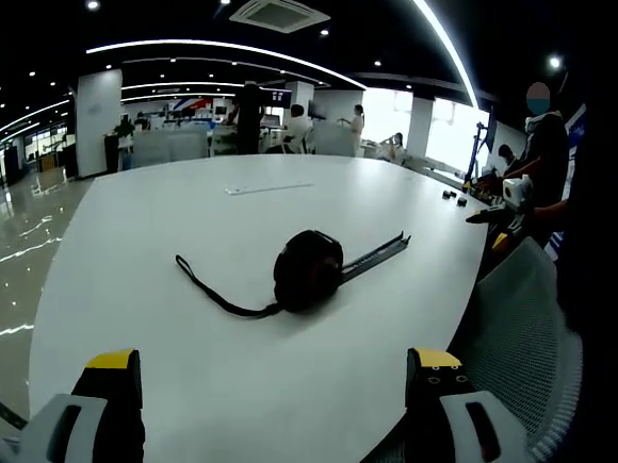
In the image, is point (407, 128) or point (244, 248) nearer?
point (244, 248)

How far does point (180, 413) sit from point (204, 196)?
1.665ft

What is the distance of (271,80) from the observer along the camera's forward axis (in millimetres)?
6030

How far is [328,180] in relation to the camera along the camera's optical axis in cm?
79.0

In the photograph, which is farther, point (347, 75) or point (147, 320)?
point (347, 75)

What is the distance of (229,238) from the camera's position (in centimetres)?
36.9

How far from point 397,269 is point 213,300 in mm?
287

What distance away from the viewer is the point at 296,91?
19.797 feet

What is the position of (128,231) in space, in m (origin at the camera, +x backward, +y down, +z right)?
(-0.340, -0.005, -0.353)

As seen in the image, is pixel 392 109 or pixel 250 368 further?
pixel 392 109

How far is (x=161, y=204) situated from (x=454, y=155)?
5.67m

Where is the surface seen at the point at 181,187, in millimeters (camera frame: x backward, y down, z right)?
(-579, -134, -370)

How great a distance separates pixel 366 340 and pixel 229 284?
0.597 ft

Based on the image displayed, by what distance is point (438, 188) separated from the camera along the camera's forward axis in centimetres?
107.3

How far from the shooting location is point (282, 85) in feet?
20.34

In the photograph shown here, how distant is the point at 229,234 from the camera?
380 millimetres

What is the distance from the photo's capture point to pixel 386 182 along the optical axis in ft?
3.02

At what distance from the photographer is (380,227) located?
49.4cm

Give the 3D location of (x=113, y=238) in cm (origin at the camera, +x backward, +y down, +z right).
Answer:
(-31.0, 0.9, -36.9)

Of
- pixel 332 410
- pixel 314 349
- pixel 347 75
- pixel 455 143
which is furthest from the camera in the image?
pixel 347 75

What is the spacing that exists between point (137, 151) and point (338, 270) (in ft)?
4.68

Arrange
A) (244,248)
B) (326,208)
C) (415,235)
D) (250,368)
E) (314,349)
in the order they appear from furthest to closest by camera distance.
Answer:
1. (326,208)
2. (415,235)
3. (244,248)
4. (314,349)
5. (250,368)

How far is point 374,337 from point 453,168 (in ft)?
18.31
